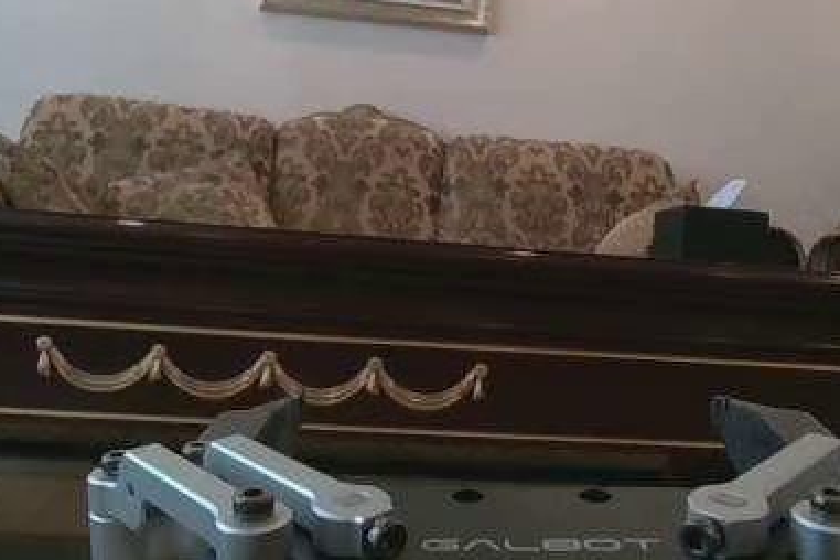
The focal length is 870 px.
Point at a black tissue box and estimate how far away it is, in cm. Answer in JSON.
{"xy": [691, 232], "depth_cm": 113.3}
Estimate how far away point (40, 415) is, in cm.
85.0
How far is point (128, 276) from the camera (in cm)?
85.9
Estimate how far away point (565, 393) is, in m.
0.914
